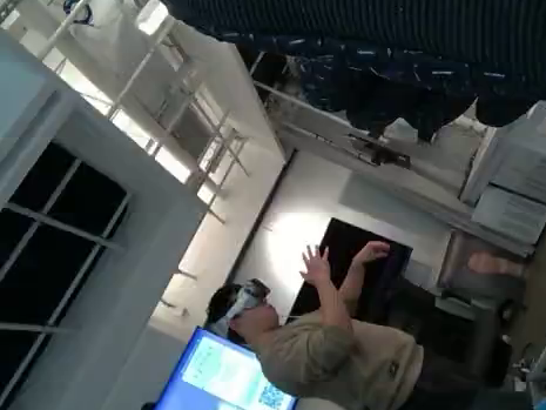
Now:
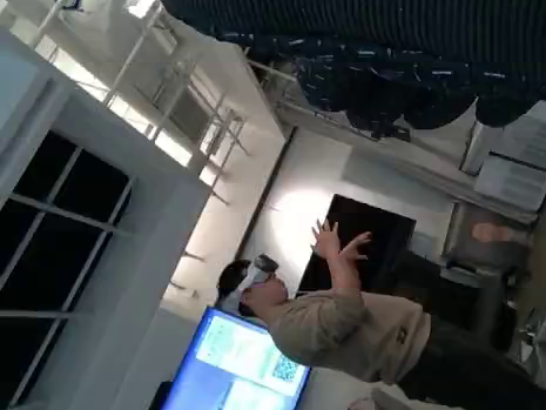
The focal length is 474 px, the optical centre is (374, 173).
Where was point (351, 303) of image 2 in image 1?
[341, 333]
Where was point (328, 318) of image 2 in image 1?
[317, 349]
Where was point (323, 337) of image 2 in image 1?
[312, 368]
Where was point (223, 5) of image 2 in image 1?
on the gripper
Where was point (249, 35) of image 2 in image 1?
on the gripper
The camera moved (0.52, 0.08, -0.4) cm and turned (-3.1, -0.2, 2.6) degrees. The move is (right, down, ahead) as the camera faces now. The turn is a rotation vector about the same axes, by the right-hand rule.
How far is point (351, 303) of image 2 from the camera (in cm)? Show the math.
In image 1: (341, 333)
Lens distortion: small
Corrected for the turn = (341, 333) rotated by (3.1, 0.2, -2.6) degrees = (350, 306)
Shift in y = 306 - 303 = 3 px, too small to triangulate
Estimated depth ≈ 134.7 cm
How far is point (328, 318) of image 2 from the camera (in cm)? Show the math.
In image 1: (317, 349)
Lens distortion: small
Corrected for the turn = (317, 349) rotated by (3.1, 0.2, -2.6) degrees = (327, 323)
Shift in y = 323 - 318 = 5 px, too small to triangulate
Estimated depth ≈ 133.2 cm
